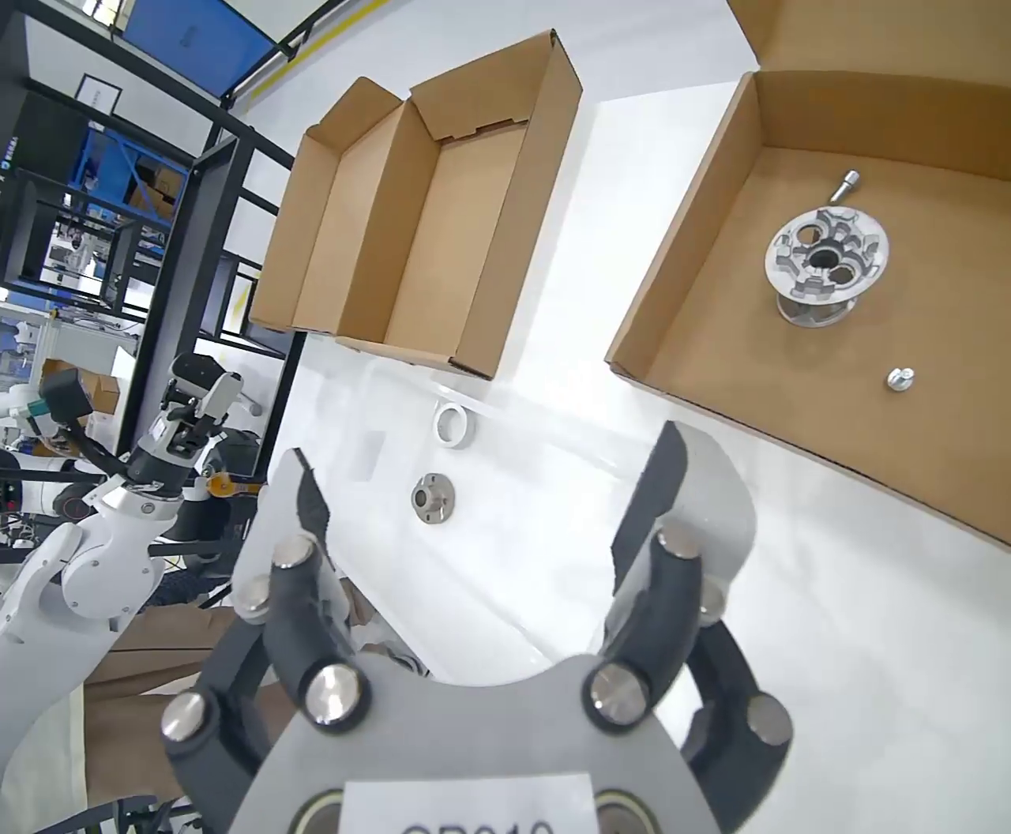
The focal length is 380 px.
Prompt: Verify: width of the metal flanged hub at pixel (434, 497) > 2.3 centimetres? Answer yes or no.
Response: yes

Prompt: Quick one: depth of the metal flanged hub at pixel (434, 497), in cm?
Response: 40.2 centimetres

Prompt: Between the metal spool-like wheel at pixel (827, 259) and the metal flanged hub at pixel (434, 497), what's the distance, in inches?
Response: 14.4 inches

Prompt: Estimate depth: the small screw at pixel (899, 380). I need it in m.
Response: 0.208 metres

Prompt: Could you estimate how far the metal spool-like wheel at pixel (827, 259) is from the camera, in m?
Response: 0.200 metres

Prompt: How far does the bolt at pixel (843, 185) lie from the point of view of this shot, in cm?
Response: 23.2 centimetres

